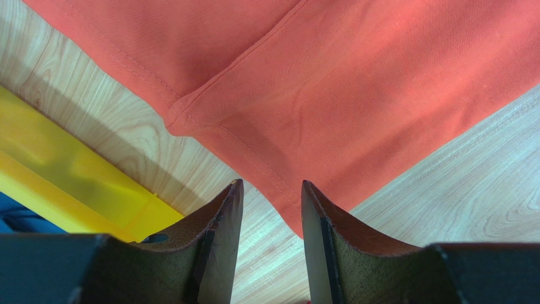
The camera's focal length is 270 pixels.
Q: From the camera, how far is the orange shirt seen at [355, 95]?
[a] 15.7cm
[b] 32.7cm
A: a
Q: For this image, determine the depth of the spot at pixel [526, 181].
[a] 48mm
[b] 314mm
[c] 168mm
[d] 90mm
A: c
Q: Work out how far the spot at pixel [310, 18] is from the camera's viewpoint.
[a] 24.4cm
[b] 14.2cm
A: b
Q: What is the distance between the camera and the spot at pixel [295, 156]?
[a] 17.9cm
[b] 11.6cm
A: a
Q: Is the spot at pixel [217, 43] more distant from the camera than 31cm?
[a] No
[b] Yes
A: a
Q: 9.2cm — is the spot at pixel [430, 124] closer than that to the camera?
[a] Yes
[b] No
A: b
